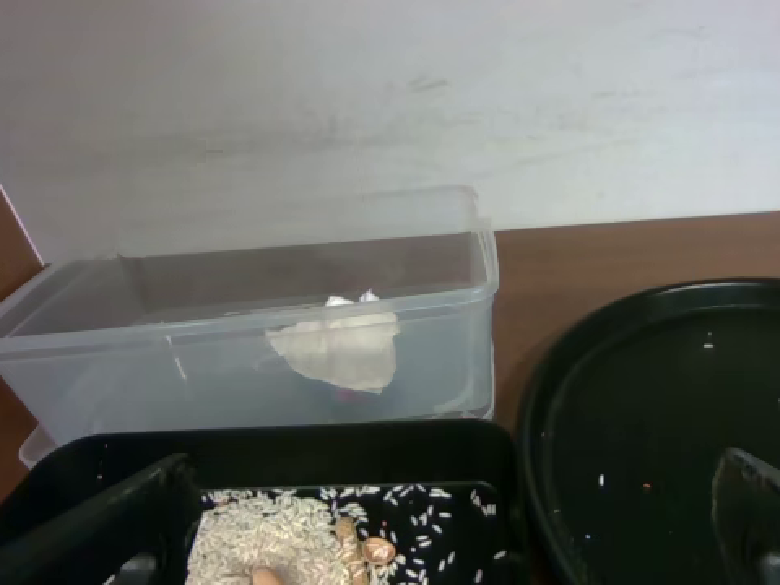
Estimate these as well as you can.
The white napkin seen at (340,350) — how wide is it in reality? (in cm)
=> ~6.3 cm.
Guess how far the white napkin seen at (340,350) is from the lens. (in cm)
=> ~30.4 cm.
